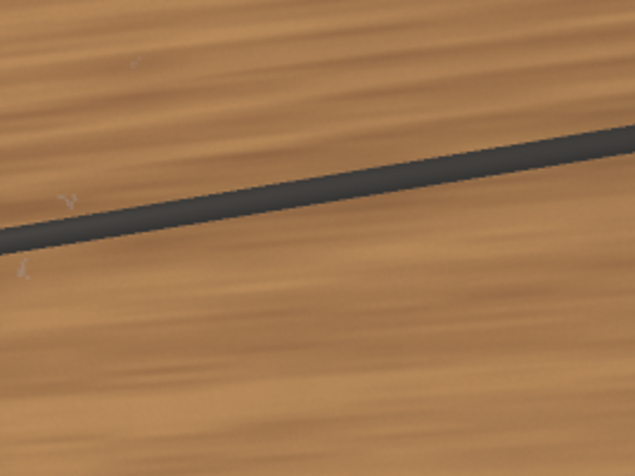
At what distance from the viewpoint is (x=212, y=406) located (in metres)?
0.213

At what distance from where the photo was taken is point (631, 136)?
0.691ft

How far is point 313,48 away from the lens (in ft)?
0.693

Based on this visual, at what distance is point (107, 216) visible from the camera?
0.206 metres

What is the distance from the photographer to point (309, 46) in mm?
211
